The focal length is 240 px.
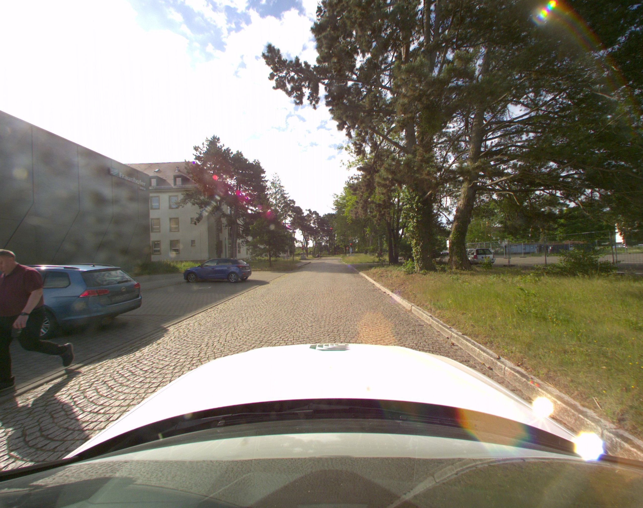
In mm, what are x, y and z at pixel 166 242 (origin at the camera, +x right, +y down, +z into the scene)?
(-24692, -1507, 37140)

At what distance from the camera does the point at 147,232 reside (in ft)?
81.3

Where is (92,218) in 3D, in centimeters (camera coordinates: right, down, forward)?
(-1871, -267, 1928)

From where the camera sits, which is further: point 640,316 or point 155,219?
point 155,219

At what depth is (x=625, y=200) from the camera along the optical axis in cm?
761

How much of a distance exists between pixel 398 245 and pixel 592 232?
10.4 metres

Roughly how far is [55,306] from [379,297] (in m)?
7.69

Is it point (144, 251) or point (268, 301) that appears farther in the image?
point (144, 251)

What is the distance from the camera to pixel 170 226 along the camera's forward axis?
1468 inches

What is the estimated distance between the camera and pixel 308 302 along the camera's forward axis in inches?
298

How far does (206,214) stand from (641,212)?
41.3 metres

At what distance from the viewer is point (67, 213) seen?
17.3 metres

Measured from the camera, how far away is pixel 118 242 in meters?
21.5

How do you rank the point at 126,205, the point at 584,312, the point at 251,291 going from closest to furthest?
the point at 584,312
the point at 251,291
the point at 126,205

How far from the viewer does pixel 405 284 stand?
372 inches

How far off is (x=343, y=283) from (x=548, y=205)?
13.5m

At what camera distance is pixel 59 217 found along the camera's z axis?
663 inches

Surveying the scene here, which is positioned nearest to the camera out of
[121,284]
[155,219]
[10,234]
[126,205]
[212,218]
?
[121,284]

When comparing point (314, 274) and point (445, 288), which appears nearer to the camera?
point (445, 288)

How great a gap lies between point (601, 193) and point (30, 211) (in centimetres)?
2882

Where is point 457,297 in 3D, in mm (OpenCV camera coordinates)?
(3166, 1053, 5784)

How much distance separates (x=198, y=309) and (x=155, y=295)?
3.99 metres

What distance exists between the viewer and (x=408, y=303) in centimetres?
686
